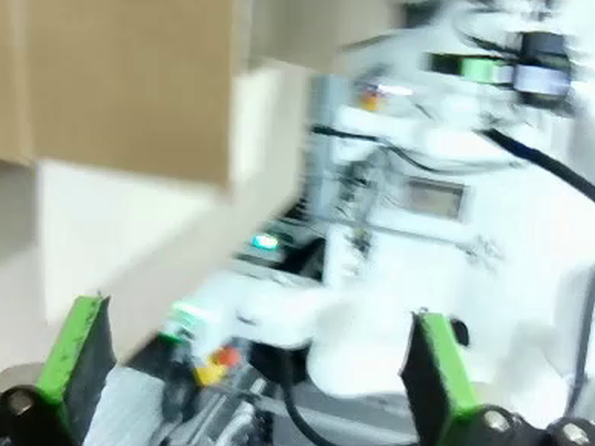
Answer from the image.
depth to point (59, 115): 25.7 centimeters
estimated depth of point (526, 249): 327.8 centimeters
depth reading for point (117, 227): 55.7 centimeters
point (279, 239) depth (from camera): 258.6 centimeters
